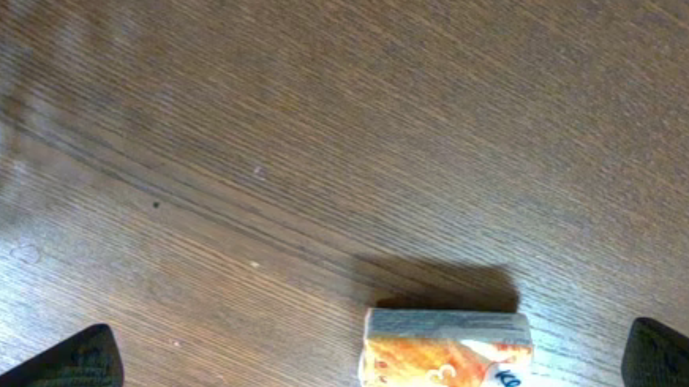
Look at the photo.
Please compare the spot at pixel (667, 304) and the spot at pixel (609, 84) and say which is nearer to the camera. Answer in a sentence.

The spot at pixel (609, 84) is in front.

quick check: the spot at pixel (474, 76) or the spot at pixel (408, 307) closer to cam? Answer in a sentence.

The spot at pixel (474, 76) is in front.

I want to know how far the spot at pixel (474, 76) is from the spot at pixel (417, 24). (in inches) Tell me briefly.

Approximately 1.2 in.

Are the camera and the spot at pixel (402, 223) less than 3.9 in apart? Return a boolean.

False

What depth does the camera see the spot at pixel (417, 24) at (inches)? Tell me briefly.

7.7 in.

